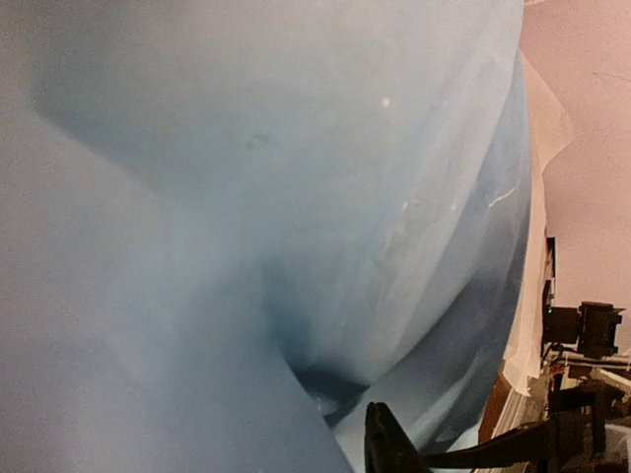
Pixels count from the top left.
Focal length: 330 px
Question: what is distance of the point at (581, 279) to the camera
Answer: 0.596 meters.

Question: Camera-wise, the point at (530, 452) or the point at (553, 55), which is closer?
Answer: The point at (530, 452).

Question: Looking at this photo, what's the depth of the point at (540, 272)?
Answer: 0.448 meters.

Question: Range to the point at (583, 77)?
Answer: 0.428 meters.

Question: Given 0.9 meters, is the point at (544, 314) nearer the camera than that?
Answer: Yes.

Question: What is the distance between the camera and the point at (576, 325)?
Answer: 0.416 meters.

